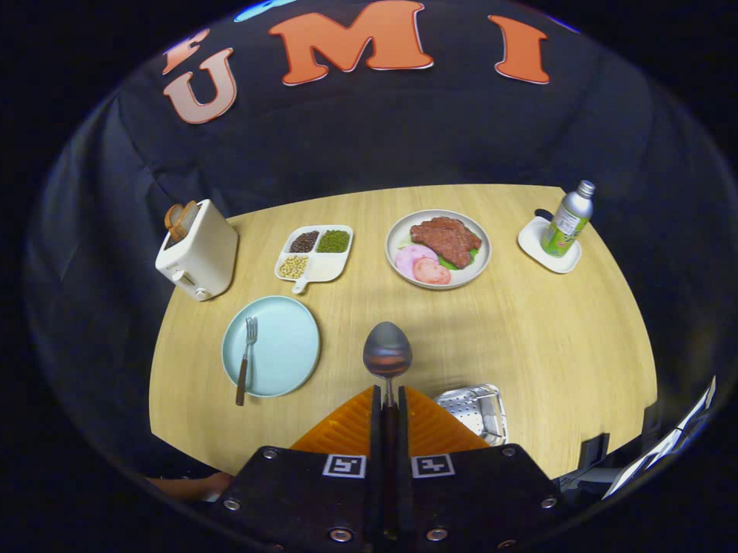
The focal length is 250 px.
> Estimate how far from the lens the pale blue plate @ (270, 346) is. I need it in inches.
Approximately 16.4 inches.
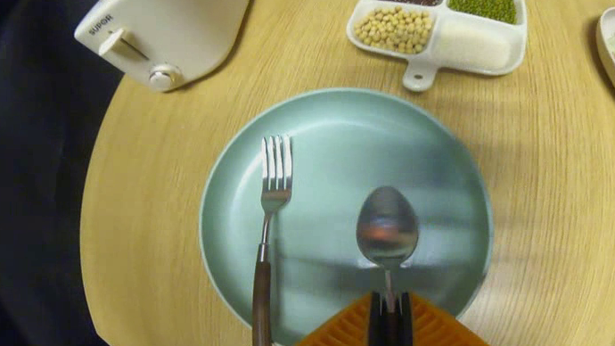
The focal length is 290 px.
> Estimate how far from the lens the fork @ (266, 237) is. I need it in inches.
Approximately 8.3 inches.
